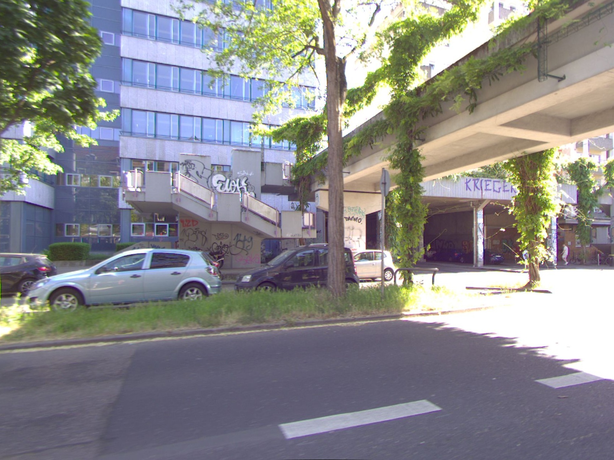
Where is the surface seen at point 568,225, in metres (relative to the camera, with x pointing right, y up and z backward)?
(25.12, 0.37, -34.89)

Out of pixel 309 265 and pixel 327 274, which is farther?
pixel 309 265

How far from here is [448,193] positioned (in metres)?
26.1

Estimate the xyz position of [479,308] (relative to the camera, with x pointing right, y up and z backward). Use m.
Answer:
(4.06, -1.78, -8.67)

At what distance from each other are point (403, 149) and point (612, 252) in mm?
28064

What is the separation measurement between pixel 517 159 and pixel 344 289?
29.7 ft

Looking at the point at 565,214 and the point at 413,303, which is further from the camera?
the point at 565,214

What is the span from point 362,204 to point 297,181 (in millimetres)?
4061

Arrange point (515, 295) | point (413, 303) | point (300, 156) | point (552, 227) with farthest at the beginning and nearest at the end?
1. point (552, 227)
2. point (300, 156)
3. point (515, 295)
4. point (413, 303)

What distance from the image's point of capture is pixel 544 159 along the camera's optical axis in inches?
515

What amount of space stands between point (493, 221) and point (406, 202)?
102 ft

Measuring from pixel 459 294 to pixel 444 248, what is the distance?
31.7 meters

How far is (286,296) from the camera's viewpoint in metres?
7.90

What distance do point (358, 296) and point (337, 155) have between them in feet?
10.2

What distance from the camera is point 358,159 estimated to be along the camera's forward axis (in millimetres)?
16541

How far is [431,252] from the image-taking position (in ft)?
136

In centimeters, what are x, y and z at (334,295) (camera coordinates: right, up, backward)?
(63, -140, -834)

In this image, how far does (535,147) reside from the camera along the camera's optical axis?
1269 centimetres

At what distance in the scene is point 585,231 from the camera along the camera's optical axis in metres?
30.5

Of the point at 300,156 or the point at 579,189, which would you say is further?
the point at 579,189

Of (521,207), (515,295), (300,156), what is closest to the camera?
(515,295)

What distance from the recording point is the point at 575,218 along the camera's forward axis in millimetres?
30593

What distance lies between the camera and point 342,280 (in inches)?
336
